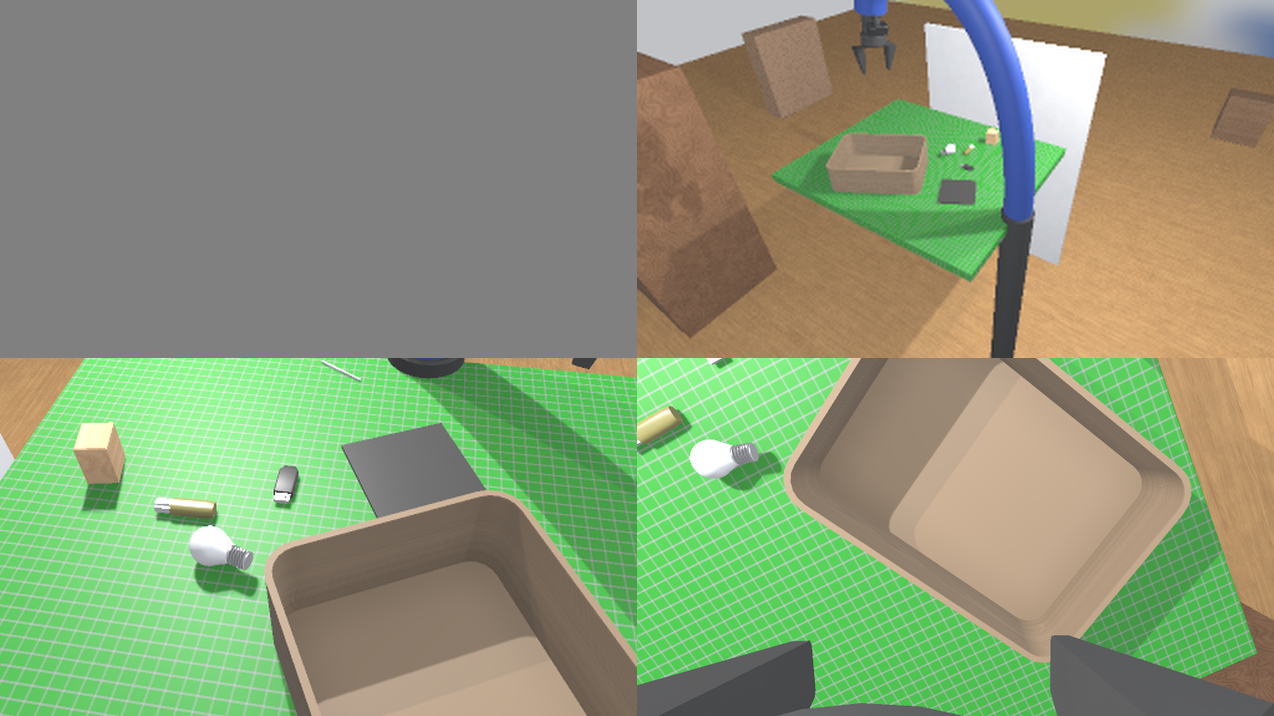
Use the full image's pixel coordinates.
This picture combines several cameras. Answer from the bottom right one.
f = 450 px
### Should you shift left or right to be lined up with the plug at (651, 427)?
left

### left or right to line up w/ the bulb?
left

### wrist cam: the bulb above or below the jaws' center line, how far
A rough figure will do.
7 centimetres up

